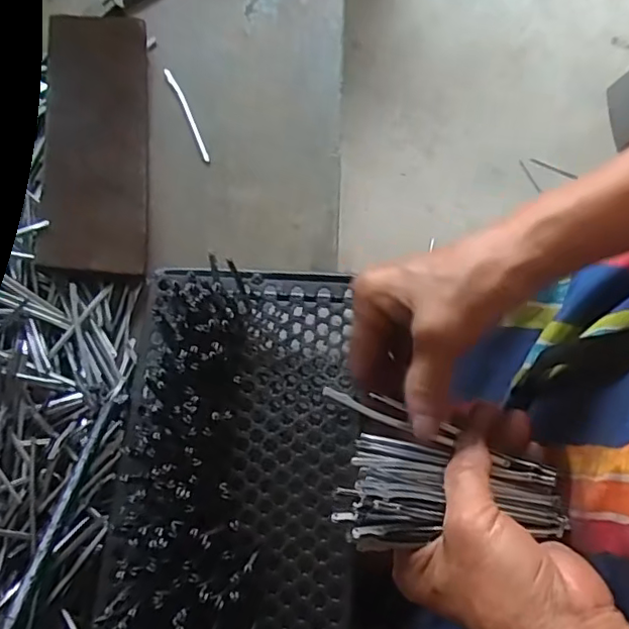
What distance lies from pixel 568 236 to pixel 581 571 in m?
0.16

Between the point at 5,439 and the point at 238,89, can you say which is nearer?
the point at 5,439

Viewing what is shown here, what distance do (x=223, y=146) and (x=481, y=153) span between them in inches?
28.55

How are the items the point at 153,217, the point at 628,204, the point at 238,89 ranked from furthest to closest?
the point at 238,89 > the point at 153,217 > the point at 628,204

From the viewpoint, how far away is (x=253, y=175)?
52.6 centimetres

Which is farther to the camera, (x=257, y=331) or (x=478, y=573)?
(x=257, y=331)

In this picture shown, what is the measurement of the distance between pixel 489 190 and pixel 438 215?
0.354 ft

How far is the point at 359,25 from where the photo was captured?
3.865 feet

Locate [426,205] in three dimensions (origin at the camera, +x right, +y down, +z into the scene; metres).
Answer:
(0.204, -0.198, 1.104)

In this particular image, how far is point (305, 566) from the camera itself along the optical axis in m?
0.34

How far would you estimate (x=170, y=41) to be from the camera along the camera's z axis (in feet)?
1.90

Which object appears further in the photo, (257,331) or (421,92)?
(421,92)

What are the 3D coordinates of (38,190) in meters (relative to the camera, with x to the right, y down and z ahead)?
(-0.233, -0.105, 0.512)

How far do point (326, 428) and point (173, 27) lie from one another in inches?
16.96

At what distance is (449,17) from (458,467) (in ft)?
3.85

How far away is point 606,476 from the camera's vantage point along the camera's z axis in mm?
292

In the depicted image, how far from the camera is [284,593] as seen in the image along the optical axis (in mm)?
341

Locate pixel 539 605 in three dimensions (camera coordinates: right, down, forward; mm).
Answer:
(94, 122, 253)

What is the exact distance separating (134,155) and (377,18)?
0.85 metres

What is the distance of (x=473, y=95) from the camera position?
1186mm

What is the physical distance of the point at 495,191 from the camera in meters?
1.11

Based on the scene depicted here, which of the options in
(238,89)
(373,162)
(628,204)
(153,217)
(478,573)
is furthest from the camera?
(373,162)

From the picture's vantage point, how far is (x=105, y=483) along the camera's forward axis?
41.4cm
